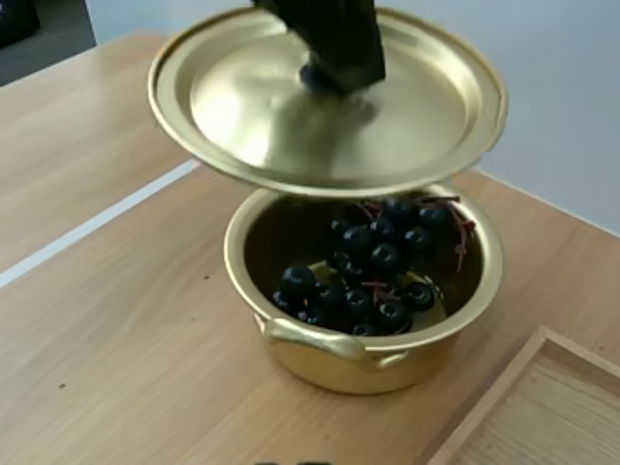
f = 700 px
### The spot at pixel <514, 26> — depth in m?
Around 0.511 meters.

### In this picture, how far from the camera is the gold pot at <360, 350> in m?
Around 0.347 meters.

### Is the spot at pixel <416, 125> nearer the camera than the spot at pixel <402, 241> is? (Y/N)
Y.

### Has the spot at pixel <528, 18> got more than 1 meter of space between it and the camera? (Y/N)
N.

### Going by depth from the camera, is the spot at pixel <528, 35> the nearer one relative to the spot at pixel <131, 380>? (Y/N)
N.

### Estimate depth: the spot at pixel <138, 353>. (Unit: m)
Around 0.447 meters.

